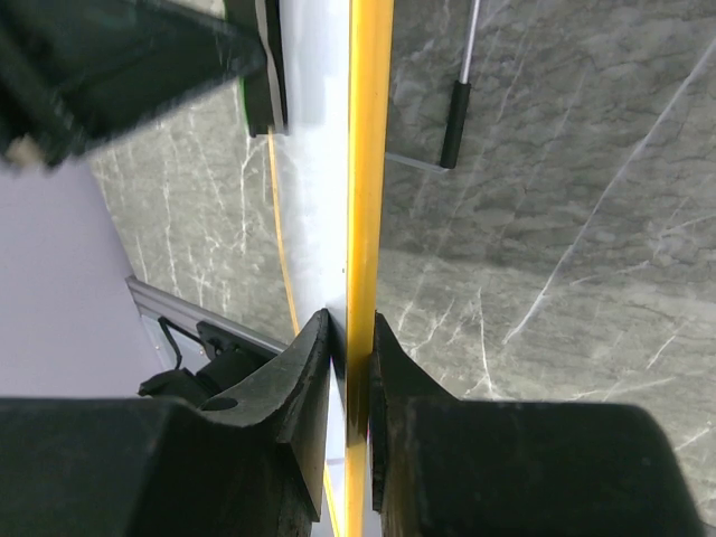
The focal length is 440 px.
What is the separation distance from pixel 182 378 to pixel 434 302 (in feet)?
1.07

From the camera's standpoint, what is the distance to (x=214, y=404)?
7.1cm

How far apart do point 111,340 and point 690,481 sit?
2.583 feet

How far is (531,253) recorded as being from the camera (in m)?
0.29

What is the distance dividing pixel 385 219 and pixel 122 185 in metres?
0.42

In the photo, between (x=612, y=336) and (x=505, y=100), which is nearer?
(x=505, y=100)

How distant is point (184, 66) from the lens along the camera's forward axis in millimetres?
170

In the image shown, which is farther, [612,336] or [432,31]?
[612,336]

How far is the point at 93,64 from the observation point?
161 millimetres

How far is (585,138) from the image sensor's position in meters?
0.24

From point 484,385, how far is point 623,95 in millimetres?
239

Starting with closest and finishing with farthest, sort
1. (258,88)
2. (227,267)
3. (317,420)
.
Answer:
1. (317,420)
2. (258,88)
3. (227,267)

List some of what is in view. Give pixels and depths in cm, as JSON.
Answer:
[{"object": "black sleeve", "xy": [453, 123], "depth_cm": 27.2}]

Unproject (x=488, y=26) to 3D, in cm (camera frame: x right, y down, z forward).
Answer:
(6.6, -13.1, 23.8)

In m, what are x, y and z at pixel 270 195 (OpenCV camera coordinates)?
(-0.091, -0.066, 0.412)

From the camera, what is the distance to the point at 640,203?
235 millimetres

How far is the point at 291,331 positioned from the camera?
505 millimetres

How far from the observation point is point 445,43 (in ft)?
0.84
